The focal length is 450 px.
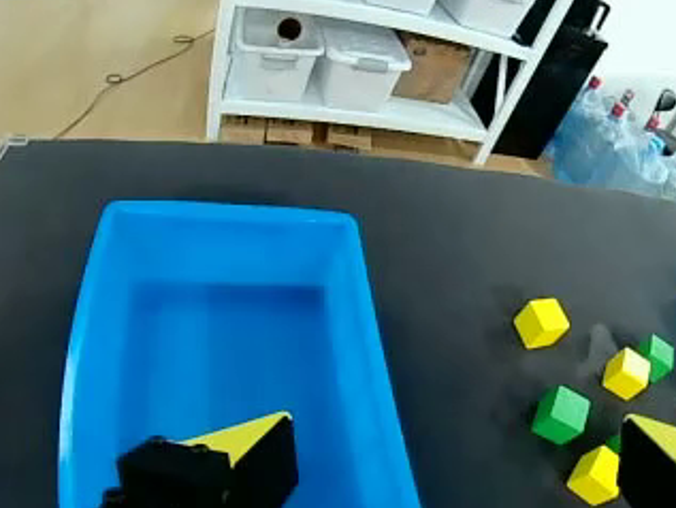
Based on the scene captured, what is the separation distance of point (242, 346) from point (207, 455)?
220 millimetres

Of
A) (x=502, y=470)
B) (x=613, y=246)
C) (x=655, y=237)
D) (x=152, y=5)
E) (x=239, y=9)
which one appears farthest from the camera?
(x=152, y=5)

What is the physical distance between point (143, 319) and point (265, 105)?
1339 millimetres

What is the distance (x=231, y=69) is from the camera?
57.61 inches

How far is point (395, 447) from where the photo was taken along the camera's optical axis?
8.17 inches

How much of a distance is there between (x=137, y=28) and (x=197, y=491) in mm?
2472

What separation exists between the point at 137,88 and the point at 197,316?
169.2cm

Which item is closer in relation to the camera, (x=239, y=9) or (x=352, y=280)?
(x=352, y=280)

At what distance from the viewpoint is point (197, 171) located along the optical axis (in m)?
0.394

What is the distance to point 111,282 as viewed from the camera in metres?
0.263

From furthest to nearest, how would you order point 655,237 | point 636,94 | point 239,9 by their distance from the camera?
point 636,94
point 239,9
point 655,237

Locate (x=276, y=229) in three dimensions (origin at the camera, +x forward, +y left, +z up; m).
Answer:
(0.294, 0.041, 0.016)

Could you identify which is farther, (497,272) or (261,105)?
(261,105)

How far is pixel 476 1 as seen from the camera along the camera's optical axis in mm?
1292

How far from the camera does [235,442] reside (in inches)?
3.72

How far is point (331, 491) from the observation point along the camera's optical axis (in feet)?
0.802

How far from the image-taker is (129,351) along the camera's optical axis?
27.6 cm

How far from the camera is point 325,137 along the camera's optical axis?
1.656 meters

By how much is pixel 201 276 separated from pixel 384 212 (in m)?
0.181

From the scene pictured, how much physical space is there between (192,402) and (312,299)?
11.8 centimetres

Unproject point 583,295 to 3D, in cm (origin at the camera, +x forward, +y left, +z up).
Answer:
(40.0, -24.3, -4.3)

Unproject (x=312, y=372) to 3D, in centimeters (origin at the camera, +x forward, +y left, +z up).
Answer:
(29.7, 1.9, -7.9)
